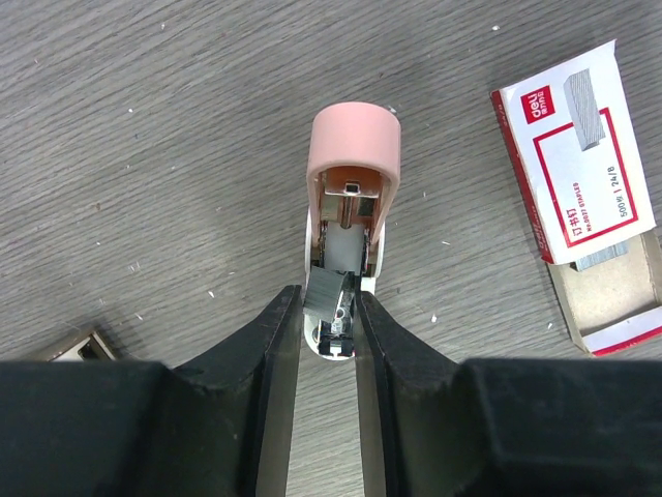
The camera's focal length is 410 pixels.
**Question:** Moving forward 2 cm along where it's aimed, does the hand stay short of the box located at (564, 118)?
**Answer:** yes

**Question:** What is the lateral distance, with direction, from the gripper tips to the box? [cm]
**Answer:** 8.2 to the right

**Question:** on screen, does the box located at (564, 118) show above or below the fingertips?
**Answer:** above

